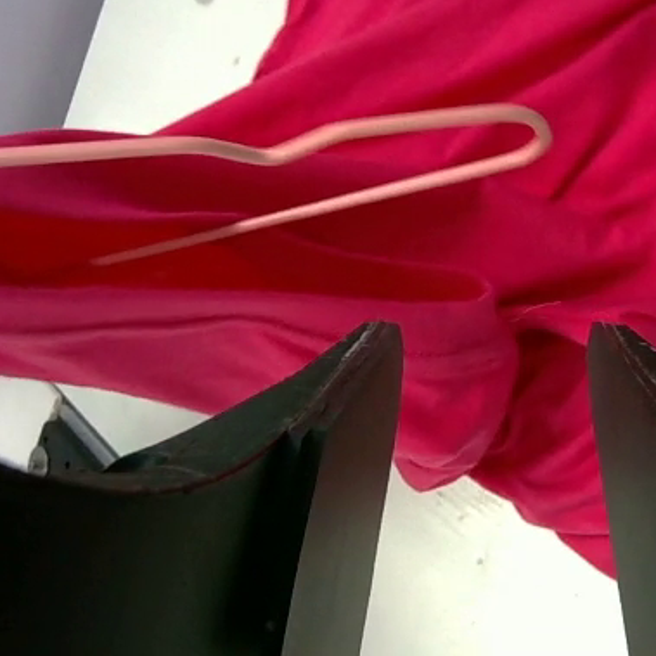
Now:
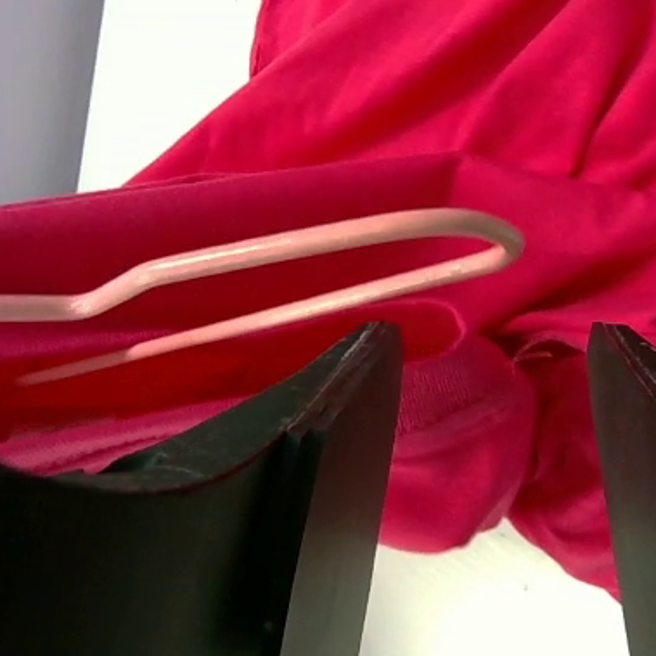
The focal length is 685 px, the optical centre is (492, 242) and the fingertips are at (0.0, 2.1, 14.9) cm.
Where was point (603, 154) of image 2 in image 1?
[584, 190]
